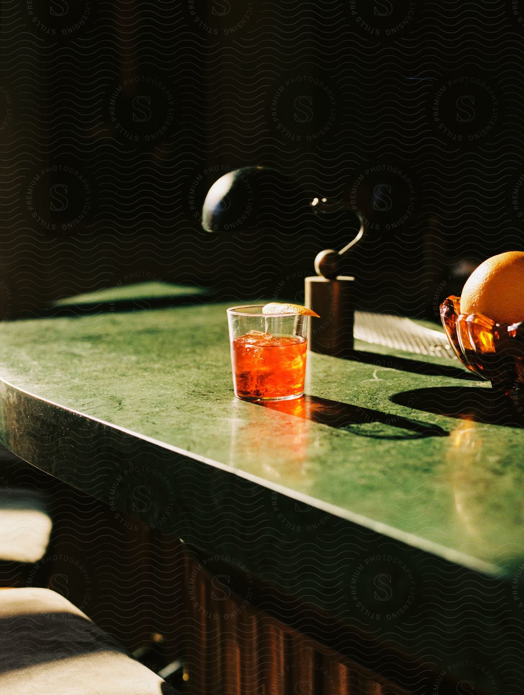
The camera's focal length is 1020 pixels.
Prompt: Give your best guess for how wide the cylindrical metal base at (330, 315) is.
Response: Just about 5.1 centimetres.

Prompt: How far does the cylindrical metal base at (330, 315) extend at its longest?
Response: Around 9.1 centimetres, longest side.

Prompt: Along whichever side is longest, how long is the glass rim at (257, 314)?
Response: Maybe 8.1 centimetres.

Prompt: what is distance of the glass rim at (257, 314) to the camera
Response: It's about 99.9 centimetres away.

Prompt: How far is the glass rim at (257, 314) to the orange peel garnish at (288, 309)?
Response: Estimated: 4.1 centimetres.

